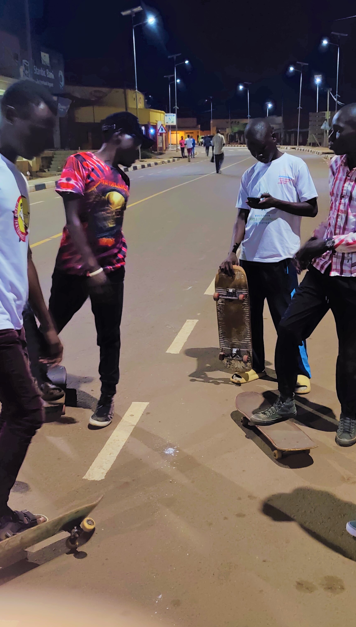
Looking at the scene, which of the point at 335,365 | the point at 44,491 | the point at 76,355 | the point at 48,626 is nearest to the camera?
the point at 48,626

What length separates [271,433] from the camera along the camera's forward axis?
343cm

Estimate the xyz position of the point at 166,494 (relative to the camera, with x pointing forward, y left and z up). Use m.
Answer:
(2.94, 0.06, -0.98)

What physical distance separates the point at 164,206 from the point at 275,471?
41.8 feet

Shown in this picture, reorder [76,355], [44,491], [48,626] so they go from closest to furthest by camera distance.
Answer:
[48,626]
[44,491]
[76,355]

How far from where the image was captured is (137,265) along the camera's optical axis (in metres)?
8.41

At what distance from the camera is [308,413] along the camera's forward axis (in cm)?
386

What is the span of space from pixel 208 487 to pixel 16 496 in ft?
3.42

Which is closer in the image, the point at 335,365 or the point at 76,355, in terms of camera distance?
the point at 335,365

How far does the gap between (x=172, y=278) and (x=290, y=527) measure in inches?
203

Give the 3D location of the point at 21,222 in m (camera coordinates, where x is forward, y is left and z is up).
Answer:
(2.20, 0.63, 0.37)

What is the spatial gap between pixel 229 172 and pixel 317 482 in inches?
1016

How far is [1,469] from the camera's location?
7.90ft

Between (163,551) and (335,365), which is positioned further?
(335,365)

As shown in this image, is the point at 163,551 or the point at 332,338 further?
the point at 332,338

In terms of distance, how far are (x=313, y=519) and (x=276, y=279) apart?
1873 mm

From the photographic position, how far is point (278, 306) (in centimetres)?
411

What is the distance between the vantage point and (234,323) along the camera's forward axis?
175 inches

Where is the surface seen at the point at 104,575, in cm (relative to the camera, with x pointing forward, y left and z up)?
(236, 32, -114)

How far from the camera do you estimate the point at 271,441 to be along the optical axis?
3323 millimetres

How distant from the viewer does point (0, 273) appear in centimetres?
215

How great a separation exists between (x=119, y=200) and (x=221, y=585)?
2200 mm

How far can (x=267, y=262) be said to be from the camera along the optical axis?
13.3ft
